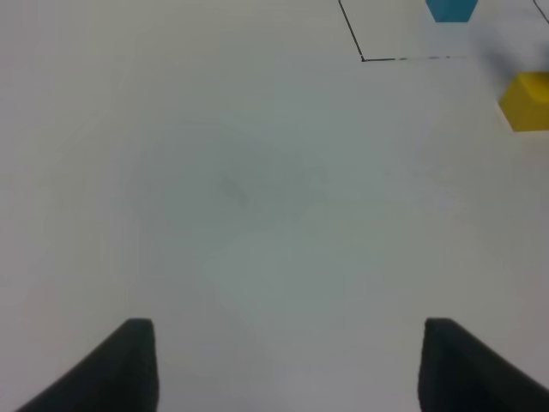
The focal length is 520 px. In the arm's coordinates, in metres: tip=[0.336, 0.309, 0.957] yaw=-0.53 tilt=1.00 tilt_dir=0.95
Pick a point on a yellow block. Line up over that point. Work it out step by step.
Yellow block: at (525, 102)
Going straight down, the gripper lands: below the picture
Gap right in the picture: about 0.245 m
Gap up in the picture: about 0.293 m
Picture right, in the arm's axes = (cos(yaw), sin(yaw)) = (cos(-0.53), sin(-0.53)) = (0.863, -0.506)
Picture up, in the arm's axes = (-sin(yaw), cos(yaw)) = (0.506, 0.863)
Move = gap right * picture right + gap up * picture up = 0.245 * (0.863, -0.506) + 0.293 * (0.506, 0.863) = (0.360, 0.129) m
Goal = tip + move = (0.336, 0.309) + (0.360, 0.129) = (0.696, 0.438) m
Length of the move = sqrt(0.360^2 + 0.129^2) = 0.382 m
Lined up to begin with (within 0.02 m)? 0.382 >= 0.02, so no
